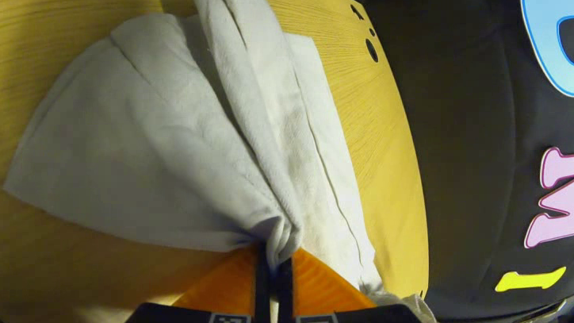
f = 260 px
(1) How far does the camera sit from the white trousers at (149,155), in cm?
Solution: 9.5
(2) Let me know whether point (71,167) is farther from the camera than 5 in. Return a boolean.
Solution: False
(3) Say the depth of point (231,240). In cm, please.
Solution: 12.2
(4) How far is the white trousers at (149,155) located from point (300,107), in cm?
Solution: 11.0
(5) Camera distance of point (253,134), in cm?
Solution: 12.9
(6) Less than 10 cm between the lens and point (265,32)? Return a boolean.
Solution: False
